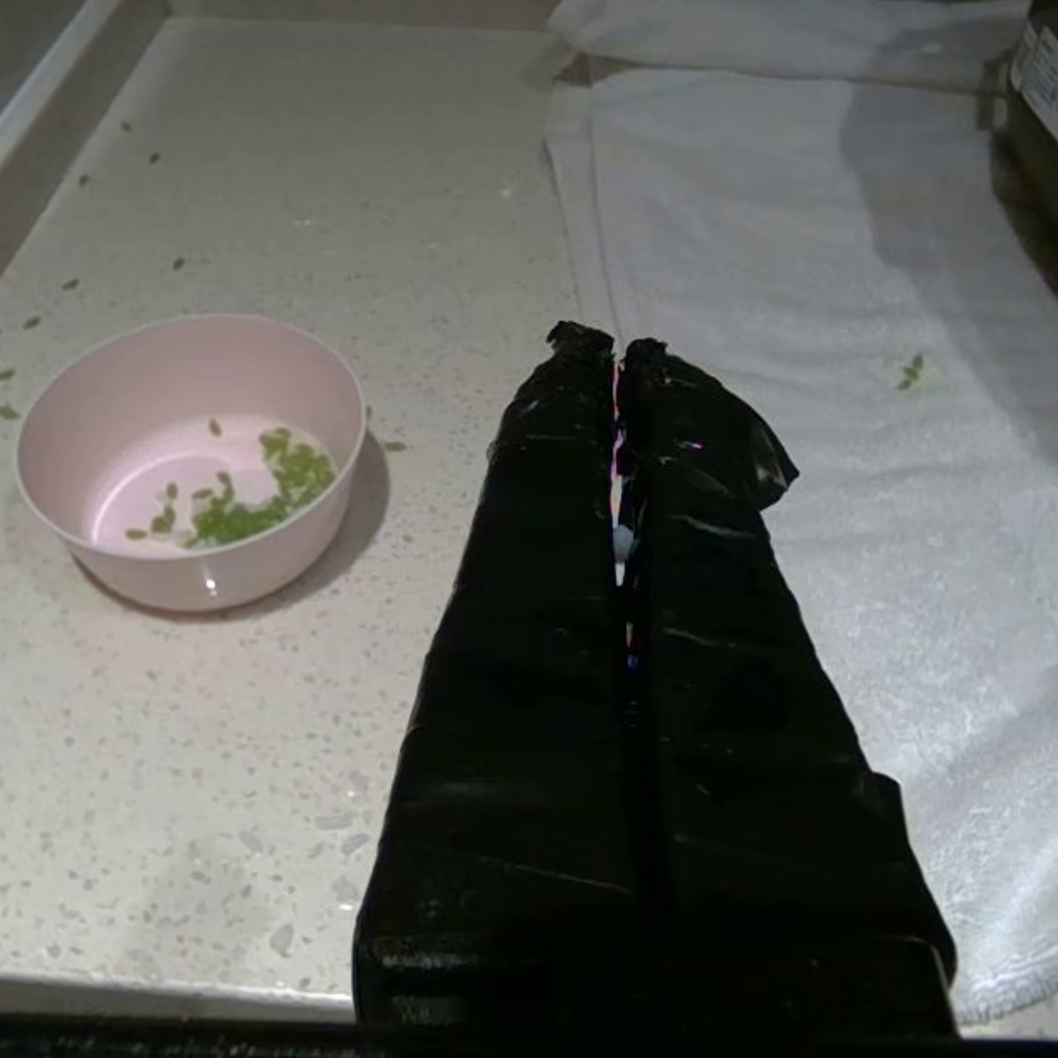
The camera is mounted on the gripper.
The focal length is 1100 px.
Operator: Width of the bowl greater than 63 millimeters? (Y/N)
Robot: Y
